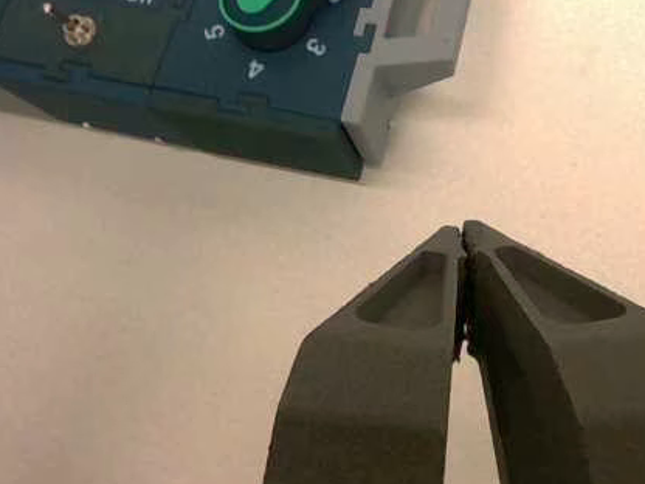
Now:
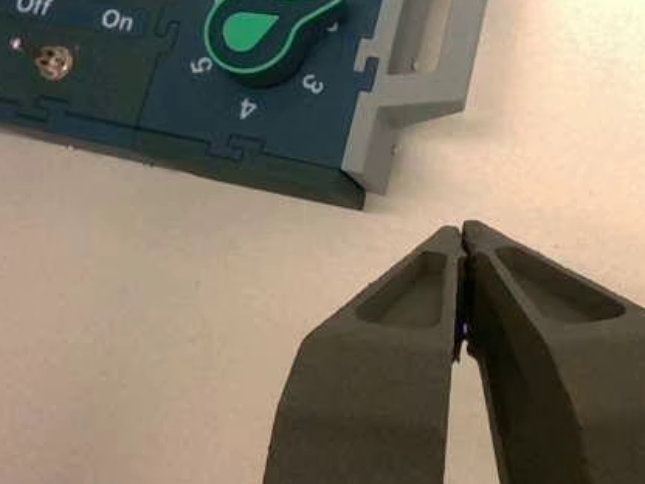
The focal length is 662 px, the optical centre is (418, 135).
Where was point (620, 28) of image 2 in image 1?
[600, 19]
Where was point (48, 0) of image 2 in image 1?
out of view
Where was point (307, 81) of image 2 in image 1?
[311, 44]
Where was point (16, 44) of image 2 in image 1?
[45, 15]
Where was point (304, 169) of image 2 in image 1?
[306, 122]
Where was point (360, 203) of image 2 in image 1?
[357, 173]
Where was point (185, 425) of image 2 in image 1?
[183, 389]
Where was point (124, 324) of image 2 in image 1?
[128, 293]
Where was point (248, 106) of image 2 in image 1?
[256, 67]
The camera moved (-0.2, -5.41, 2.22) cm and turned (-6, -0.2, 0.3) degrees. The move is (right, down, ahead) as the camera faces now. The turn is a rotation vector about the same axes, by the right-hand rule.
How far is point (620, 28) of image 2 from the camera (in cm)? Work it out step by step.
Same point in image 1: (600, 19)
Lens distortion: small
Corrected for the turn = (600, 19) rotated by (6, 0.2, -0.3) degrees = (606, -55)
Parallax in y = -55 - 28 = -83 px
Pixels from centre = -55 - 135 = -190 px
Depth = (focal length * move down - pixels from centre * move ahead) / parallax = (662 * (-5.41) - (-190) * 2.22) / (-83) = (-3581.42 - (-421.8)) / (-83) = -3159.62 / (-83) = 38.1 cm
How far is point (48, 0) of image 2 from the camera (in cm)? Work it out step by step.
Same point in image 1: out of view, so can't triangulate
Depth ~ 32.2 cm
